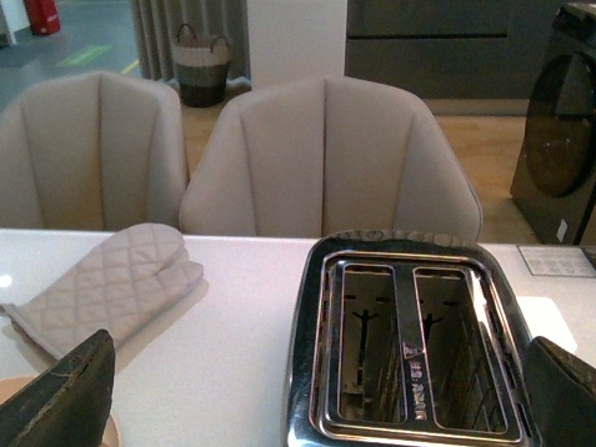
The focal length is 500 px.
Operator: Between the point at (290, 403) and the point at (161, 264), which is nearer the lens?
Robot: the point at (290, 403)
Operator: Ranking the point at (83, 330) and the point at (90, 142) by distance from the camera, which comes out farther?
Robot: the point at (90, 142)
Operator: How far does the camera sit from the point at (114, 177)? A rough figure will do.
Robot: 97cm
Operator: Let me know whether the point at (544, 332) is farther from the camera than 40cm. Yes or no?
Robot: yes
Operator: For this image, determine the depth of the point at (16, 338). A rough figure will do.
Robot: 57cm
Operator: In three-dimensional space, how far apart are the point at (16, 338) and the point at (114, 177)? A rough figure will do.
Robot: 46cm
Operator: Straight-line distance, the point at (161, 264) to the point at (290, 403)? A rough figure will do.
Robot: 43cm
